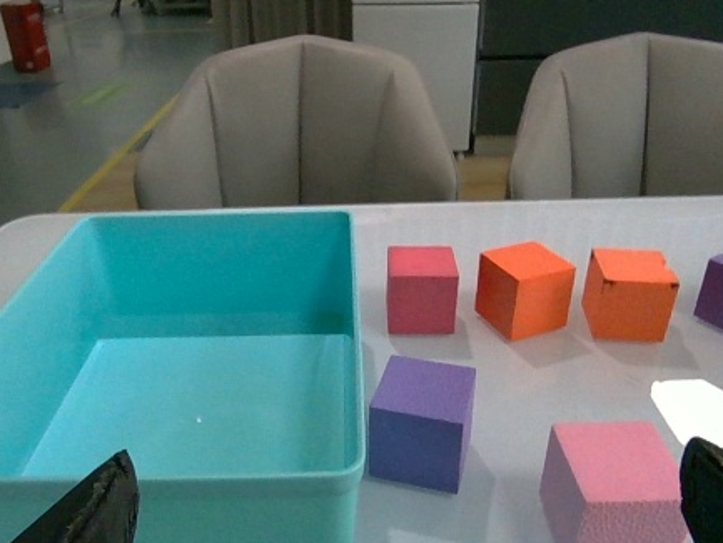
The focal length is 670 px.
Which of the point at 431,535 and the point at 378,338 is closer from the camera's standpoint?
the point at 431,535

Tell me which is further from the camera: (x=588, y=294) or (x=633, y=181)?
(x=633, y=181)

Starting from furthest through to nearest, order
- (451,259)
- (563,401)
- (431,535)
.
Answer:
(451,259), (563,401), (431,535)

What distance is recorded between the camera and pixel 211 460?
0.46 m

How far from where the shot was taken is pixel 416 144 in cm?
98.9

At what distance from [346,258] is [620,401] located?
25.3 centimetres

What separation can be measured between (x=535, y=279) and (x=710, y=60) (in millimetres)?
731

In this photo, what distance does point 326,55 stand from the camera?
106.3cm

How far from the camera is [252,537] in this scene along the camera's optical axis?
32.4 cm

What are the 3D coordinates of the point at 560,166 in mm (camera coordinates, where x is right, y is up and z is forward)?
(300, 158, 1032)

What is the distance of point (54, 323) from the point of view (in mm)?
509

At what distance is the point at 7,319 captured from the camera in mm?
439

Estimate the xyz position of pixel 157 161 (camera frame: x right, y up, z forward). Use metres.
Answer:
(-0.307, 0.166, 1.001)

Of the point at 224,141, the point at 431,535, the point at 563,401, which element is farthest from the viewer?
the point at 224,141

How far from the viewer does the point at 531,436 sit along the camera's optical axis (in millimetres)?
480

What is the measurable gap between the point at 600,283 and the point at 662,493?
257 millimetres

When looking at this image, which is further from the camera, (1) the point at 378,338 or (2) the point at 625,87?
(2) the point at 625,87

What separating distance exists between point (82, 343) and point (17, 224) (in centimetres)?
37.5

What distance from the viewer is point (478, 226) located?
0.83 m

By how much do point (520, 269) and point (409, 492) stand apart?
0.744 ft

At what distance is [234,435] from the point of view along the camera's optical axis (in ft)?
1.58

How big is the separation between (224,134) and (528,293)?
0.65 meters

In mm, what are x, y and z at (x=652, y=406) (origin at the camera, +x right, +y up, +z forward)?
(222, -104, 513)
